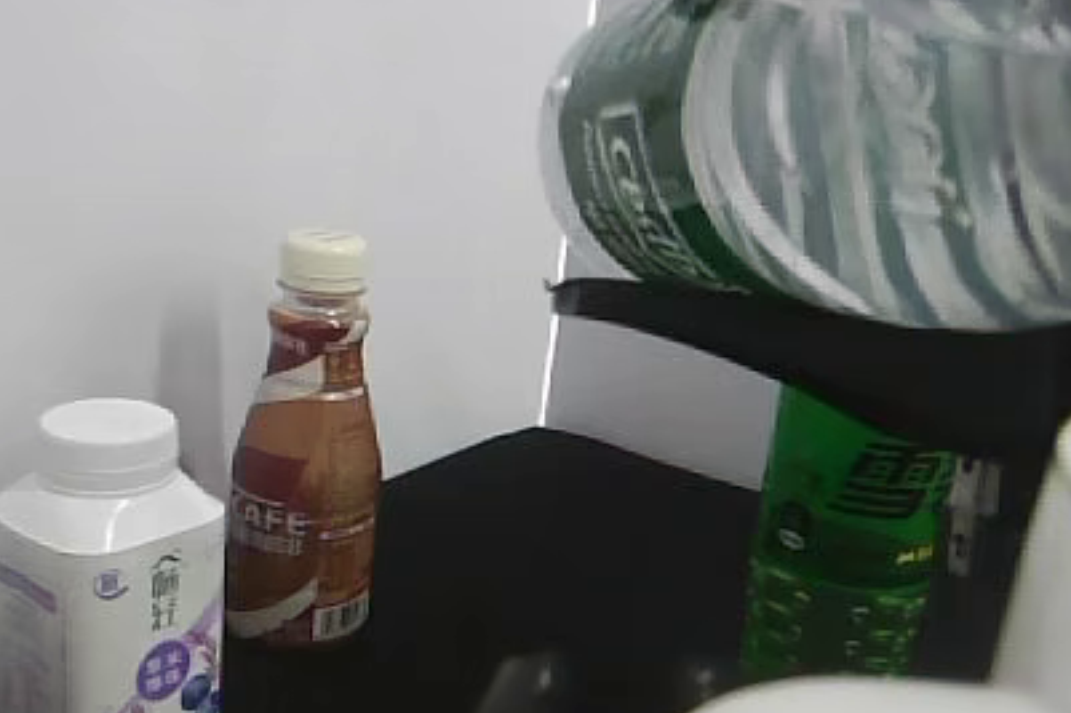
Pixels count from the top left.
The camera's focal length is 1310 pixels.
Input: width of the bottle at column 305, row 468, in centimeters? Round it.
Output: About 5 centimeters, judging by the image.
